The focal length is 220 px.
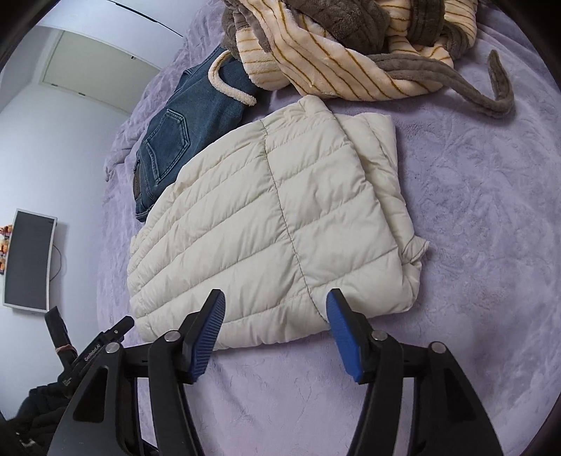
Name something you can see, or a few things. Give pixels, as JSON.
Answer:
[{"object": "dark monitor", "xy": [30, 260]}, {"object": "crumpled striped fleece robe", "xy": [333, 46]}]

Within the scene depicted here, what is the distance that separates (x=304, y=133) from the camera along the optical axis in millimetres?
180

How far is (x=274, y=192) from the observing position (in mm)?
179

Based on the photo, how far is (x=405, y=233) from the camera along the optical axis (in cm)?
14.3

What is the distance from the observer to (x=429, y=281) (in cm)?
14.5

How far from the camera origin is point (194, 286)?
206 mm

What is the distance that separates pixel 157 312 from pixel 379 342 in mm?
284

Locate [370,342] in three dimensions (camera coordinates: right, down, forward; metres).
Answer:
(0.037, 0.039, 0.071)

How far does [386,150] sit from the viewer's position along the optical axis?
0.520 ft

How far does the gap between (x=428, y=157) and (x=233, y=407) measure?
1.233 feet

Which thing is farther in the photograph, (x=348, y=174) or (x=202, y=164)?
(x=202, y=164)

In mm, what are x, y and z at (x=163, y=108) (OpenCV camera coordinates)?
(-236, -277, 352)

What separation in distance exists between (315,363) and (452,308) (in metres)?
0.138

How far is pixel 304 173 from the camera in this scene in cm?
16.4

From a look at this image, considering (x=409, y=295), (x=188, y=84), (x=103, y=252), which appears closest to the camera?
(x=409, y=295)

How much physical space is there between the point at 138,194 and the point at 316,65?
44.3 cm

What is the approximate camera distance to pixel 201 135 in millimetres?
330

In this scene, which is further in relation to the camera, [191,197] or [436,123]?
[191,197]
